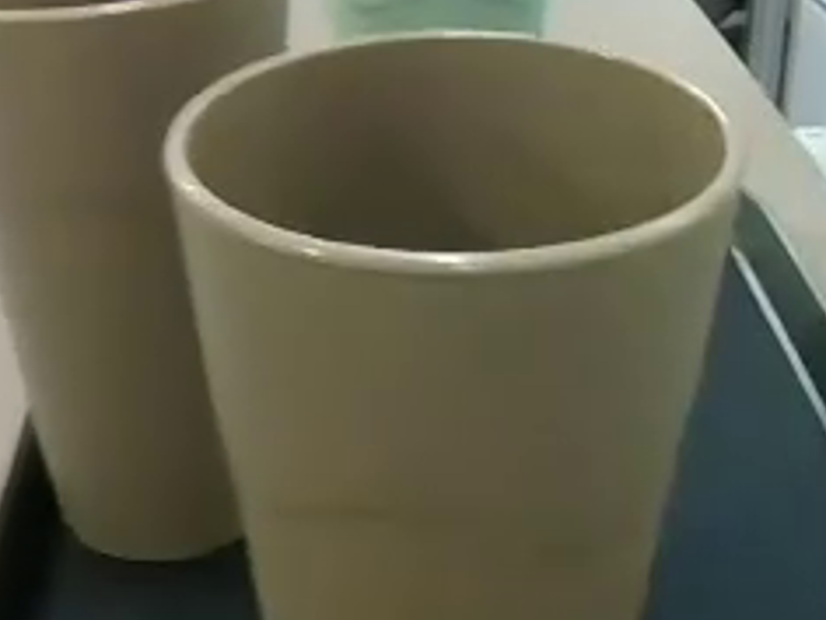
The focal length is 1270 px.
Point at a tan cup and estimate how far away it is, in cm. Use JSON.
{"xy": [365, 302], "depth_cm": 15.7}
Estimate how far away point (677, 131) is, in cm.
20.1
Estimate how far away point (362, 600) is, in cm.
19.5
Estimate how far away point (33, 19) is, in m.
0.24
